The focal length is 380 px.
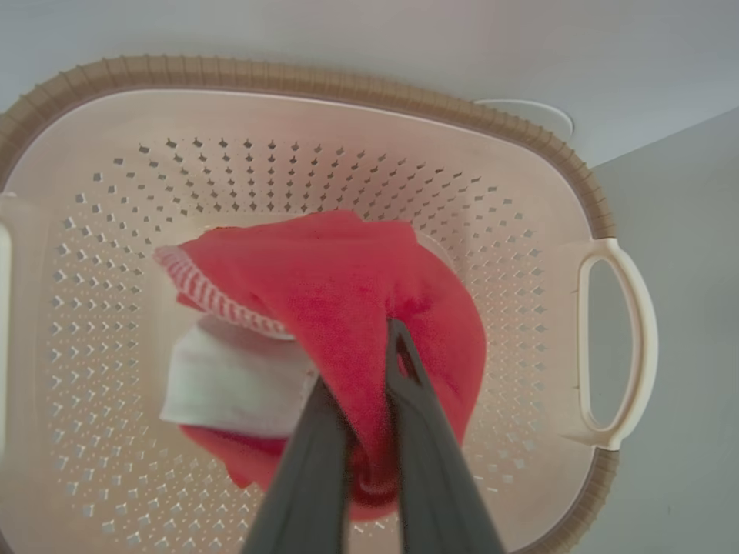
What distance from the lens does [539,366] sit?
206mm

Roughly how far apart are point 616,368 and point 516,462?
0.26 m

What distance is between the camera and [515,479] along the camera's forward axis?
0.20m

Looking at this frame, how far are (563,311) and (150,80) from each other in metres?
0.22

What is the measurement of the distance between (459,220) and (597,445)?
136 mm

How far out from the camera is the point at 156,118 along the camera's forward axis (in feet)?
0.54

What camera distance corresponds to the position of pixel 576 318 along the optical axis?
187 mm

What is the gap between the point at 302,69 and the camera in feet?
0.52

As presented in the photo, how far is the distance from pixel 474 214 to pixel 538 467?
0.14 m

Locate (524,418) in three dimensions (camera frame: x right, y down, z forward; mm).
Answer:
(86, 79, 210)

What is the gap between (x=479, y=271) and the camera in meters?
0.24

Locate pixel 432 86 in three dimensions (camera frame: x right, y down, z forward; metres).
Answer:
(0.030, -0.090, 0.176)

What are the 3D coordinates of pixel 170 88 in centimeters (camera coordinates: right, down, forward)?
(-8.1, -7.7, 15.1)

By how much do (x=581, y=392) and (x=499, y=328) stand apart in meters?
0.06

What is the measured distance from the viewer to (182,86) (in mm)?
151

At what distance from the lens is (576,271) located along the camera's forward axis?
18.6 cm

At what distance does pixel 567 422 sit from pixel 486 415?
0.164 ft

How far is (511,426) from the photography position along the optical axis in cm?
21.5
